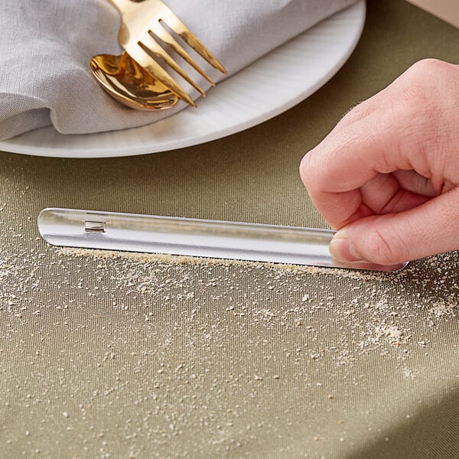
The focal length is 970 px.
**Compared to 30 millimeters, is the metal crumb scraper at (194, 239) wider?**
Nope

**Can u tell how long the metal crumb scraper at (194, 239) is**
Roughly 155 millimeters

**Please report the distance between the lens and the metal crumb scraper at (194, 239).**
Roughly 408 millimeters

**how far away is the spoon bowl at (131, 83) from the camera in this shot**
Roughly 441 millimeters

**Based on this photo, what's the distance between the spoon bowl at (131, 83) and the metal crumb scraper at (194, 239)?**
Roughly 83 millimeters

